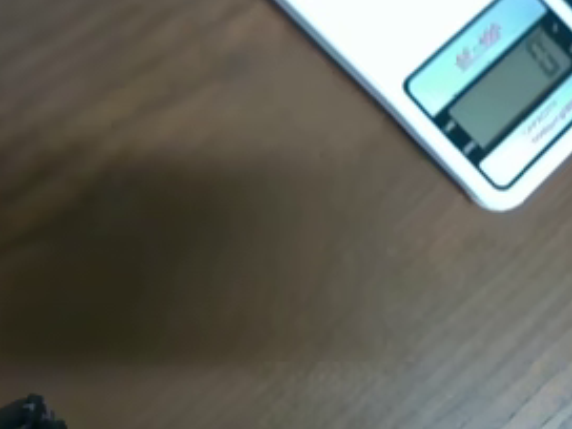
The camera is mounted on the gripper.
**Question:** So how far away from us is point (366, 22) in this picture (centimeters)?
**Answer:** 25.1

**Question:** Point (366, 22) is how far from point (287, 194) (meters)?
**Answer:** 0.071

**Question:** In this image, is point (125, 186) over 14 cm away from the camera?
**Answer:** yep

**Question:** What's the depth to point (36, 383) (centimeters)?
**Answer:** 25.6

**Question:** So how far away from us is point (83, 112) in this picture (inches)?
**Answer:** 10.9

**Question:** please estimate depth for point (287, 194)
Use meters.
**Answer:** 0.263

